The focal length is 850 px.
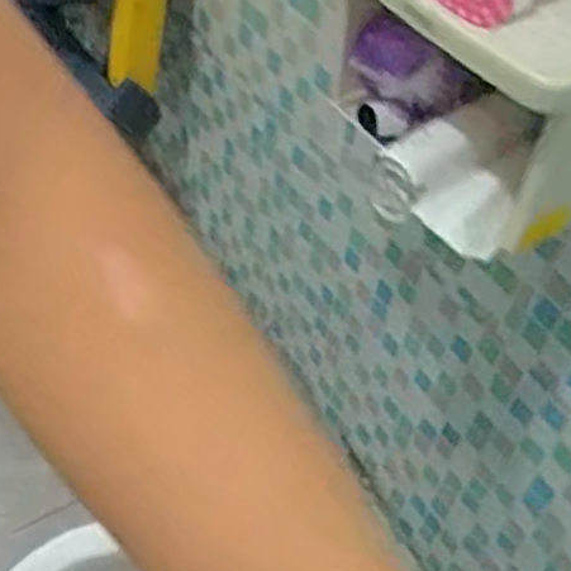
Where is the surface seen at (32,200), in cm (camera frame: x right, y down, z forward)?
(-6.3, -2.1, 21.1)

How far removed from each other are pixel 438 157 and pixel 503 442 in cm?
38.1

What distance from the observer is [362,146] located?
0.897 metres

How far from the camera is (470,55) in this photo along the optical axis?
0.537m

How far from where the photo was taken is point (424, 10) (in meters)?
0.558

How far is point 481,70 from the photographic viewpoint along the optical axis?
0.534 meters

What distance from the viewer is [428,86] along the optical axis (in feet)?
2.151

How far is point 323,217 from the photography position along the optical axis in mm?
1016

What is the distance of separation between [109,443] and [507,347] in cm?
66.1

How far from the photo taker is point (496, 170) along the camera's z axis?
61.5 centimetres

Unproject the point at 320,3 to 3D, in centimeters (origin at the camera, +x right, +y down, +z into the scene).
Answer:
(3.2, -27.0, 87.4)

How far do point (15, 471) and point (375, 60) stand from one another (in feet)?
2.825

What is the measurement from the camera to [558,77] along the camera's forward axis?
19.79 inches

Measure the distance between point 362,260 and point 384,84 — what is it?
33.5 centimetres

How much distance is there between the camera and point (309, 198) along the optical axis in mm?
1031

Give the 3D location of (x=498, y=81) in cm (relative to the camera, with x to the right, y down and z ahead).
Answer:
(12.3, -11.7, 52.8)

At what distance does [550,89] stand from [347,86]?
243 millimetres
